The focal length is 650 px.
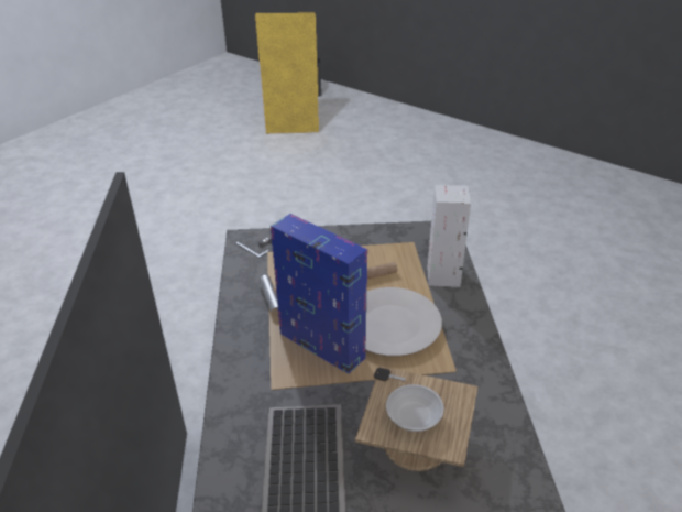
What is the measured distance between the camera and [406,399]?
1086 mm

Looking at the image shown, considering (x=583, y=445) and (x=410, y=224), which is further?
(x=583, y=445)

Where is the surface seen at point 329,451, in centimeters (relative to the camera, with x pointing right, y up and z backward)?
(-1.9, -33.0, -109.9)

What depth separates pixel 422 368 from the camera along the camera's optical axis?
4.140ft

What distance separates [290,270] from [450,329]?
1.224 ft

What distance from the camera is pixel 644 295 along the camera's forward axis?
2.631 meters

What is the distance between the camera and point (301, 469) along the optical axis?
107.0 centimetres

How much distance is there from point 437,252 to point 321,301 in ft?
1.104

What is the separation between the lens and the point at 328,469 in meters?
1.069

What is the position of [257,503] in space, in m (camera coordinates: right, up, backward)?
(-0.131, -0.392, -1.042)

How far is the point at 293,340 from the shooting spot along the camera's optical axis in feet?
4.340

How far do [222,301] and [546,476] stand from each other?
0.748 meters

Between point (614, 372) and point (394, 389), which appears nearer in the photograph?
point (394, 389)

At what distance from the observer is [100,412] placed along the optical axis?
4.233ft

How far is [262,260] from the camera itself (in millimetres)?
1544

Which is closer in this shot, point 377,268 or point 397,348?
point 397,348

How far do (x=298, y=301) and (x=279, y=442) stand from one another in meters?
0.263
